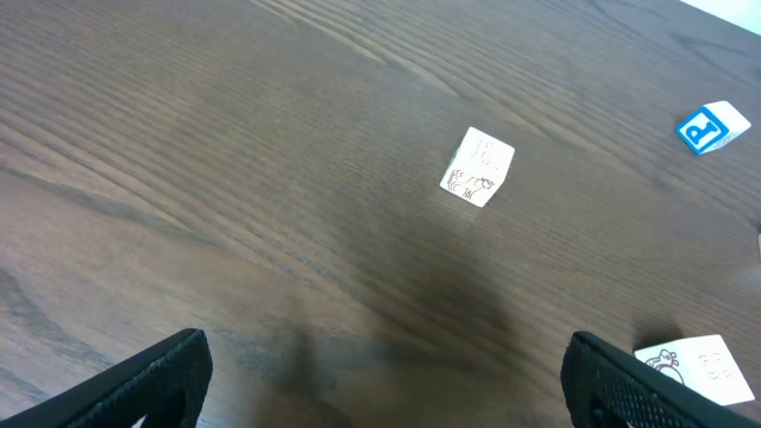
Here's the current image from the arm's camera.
1. Drawing a vertical line through the blue-lettered block @ [715, 125], how many of the white block @ [479, 165] and the blue-lettered block @ [715, 125] lie strictly to its left in the picture: one or none?
1) none
2) one
2
2. Suppose a bug flipped the camera feed horizontally. Would the white block @ [479, 165] then show up to the left or right of the blue-lettered block @ [715, 125]?
1) left
2) right
2
